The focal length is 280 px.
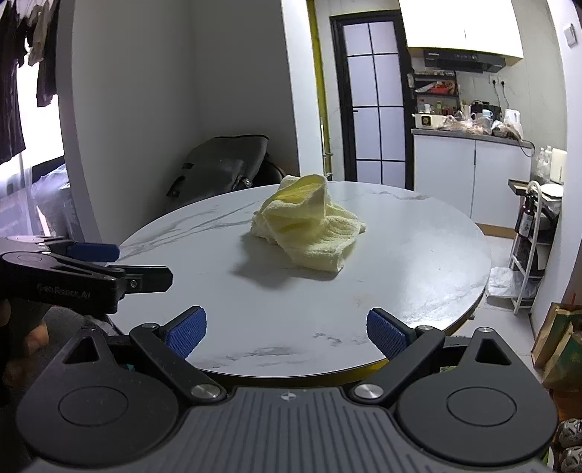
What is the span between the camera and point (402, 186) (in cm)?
255.7

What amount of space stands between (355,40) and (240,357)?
288.2 centimetres

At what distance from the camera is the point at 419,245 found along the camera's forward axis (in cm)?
31.2

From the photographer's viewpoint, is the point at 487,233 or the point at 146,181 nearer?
the point at 146,181

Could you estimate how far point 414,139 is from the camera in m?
1.848

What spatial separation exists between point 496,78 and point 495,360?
2749 millimetres

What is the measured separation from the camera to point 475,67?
5.201 feet

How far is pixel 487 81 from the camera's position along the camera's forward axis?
168.9 centimetres

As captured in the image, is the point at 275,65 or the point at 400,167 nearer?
the point at 275,65

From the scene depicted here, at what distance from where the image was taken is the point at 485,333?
0.244 ft

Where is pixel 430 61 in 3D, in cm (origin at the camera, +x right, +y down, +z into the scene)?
(114.9, -145.6, 173.4)

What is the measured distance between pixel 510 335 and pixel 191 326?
140.8cm

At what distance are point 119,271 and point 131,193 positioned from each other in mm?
930

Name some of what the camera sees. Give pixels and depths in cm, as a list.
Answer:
- towel (311,227): 30.7 cm

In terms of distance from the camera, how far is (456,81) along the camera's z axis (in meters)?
1.796

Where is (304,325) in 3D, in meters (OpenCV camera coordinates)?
(0.011, 0.069, 0.206)

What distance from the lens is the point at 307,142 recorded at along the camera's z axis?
1112 mm

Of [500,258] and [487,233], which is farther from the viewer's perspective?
[487,233]
